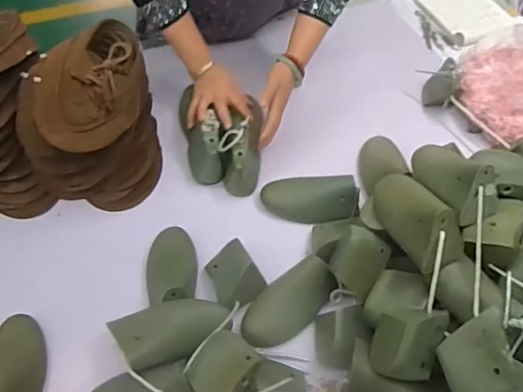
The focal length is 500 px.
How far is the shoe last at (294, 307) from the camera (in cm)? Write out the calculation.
Endpoints: (249, 344), (328, 265)
Actual size ≈ 18.2 cm
Size in the image = √((328 − 249)² + (344 − 265)²) = 112 px
Distance = focal length × actual size / size in the image = 500 × 18.2 / 112 = 81.2 cm
